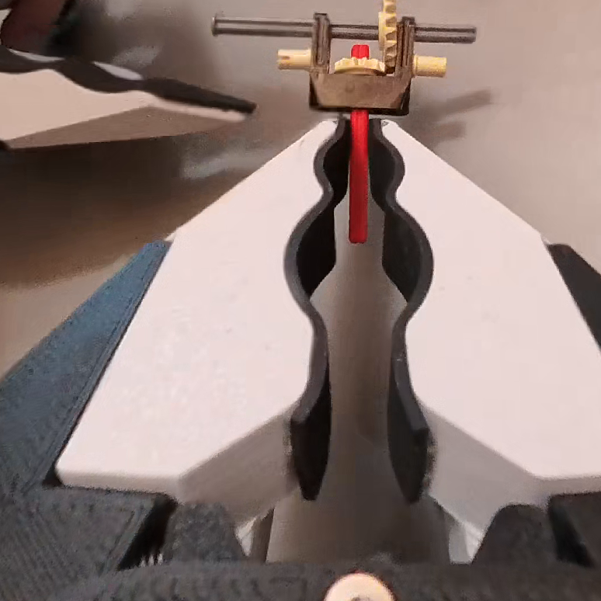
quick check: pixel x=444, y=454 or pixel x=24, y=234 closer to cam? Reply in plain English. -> Pixel x=444, y=454 sits closer.
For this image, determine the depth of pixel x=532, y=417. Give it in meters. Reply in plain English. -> Its depth is about 0.071 m.
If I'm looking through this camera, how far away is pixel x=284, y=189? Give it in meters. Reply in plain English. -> Looks like 0.105 m.
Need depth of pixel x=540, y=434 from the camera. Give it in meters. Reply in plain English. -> That's 0.069 m.
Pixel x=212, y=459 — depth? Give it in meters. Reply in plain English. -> The camera is 0.071 m from pixel x=212, y=459.
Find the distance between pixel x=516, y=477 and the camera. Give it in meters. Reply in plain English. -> It's 0.067 m away.
